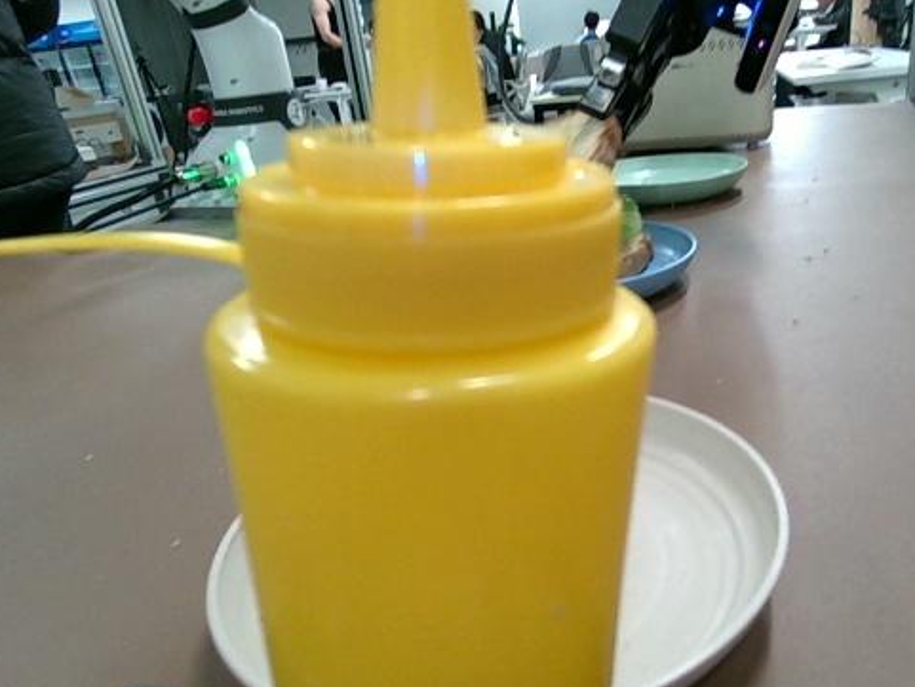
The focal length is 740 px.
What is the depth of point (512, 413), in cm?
6.1
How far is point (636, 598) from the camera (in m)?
0.24
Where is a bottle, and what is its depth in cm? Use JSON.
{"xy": [430, 354], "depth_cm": 6.1}
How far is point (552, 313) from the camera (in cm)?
6.4
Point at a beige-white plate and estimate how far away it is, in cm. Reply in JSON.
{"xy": [710, 514], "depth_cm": 27.1}
